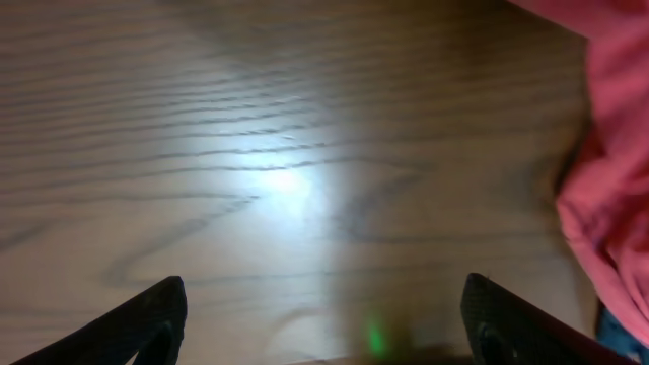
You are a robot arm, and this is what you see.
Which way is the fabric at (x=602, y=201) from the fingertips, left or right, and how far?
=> right 14.9 centimeters
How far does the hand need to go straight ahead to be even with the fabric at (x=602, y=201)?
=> around 8.2 centimeters
